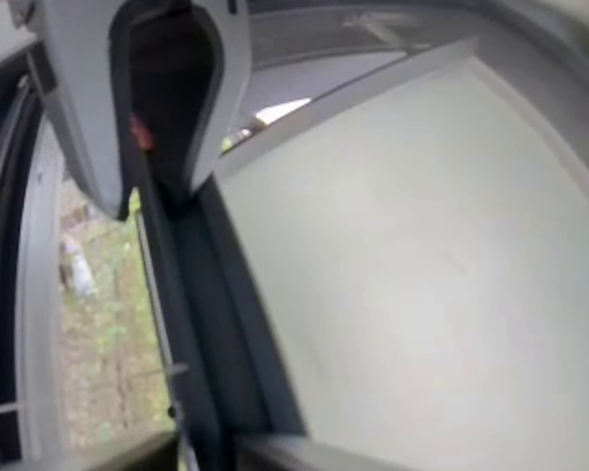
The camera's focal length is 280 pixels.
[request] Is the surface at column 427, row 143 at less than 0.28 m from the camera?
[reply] no
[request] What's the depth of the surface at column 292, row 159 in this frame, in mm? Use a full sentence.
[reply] Seen from the camera, the surface at column 292, row 159 lies at a depth of 523 mm.
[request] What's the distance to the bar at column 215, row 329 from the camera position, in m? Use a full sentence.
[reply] The z-distance from the camera to the bar at column 215, row 329 is 0.106 m.
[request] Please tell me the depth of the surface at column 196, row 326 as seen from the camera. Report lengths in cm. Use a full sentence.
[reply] Along the camera's viewing axis, the surface at column 196, row 326 is 10.7 cm out.
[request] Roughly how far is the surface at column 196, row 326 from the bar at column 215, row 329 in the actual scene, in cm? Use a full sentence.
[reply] The straight-line distance between the surface at column 196, row 326 and the bar at column 215, row 329 is 0.9 cm.
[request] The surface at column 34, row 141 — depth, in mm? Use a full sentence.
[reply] The surface at column 34, row 141 sits 206 mm from the camera.
